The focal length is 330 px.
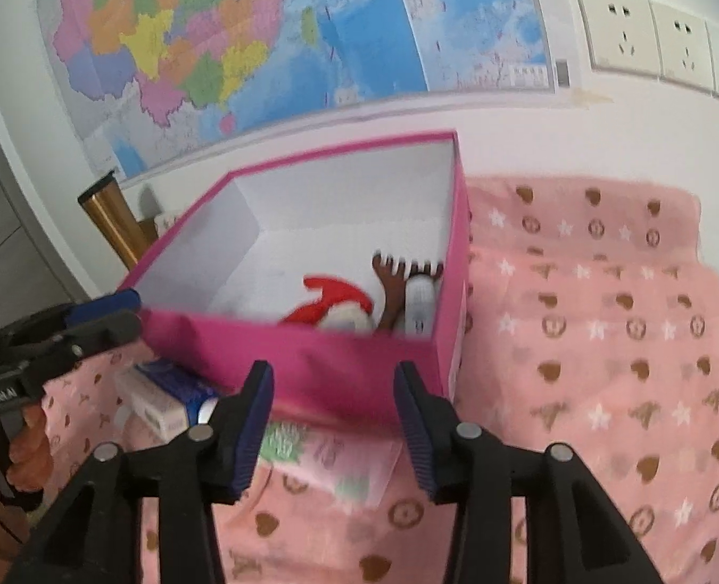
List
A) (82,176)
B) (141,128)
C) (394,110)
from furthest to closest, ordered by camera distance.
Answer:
(82,176)
(141,128)
(394,110)

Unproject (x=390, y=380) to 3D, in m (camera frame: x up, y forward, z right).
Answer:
(-0.045, 0.162, 0.016)

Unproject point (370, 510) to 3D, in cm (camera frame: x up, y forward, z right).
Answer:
(-13.5, 17.0, 1.0)

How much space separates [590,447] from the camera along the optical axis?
153 mm

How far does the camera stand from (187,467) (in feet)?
0.196

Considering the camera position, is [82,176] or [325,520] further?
[82,176]

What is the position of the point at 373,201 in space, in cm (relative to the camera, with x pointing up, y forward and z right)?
(10.3, 36.8, 1.7)

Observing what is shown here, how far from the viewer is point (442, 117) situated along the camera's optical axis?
0.300 metres

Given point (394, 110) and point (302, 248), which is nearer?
point (394, 110)

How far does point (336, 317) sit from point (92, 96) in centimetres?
67.5

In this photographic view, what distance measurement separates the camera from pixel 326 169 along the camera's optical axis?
352mm

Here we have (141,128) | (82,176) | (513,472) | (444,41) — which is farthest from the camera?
(82,176)

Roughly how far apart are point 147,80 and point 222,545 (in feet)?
1.982

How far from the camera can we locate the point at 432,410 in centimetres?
8.9

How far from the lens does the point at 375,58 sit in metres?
0.274

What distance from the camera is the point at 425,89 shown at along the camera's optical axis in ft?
0.932

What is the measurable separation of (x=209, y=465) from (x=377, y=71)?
1.161 ft

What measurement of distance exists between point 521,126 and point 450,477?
32.9 centimetres

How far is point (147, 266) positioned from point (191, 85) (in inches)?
11.02

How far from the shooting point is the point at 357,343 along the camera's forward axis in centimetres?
14.4

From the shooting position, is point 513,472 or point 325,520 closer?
point 513,472

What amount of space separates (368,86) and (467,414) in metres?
0.322

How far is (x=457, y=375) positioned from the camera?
225 mm
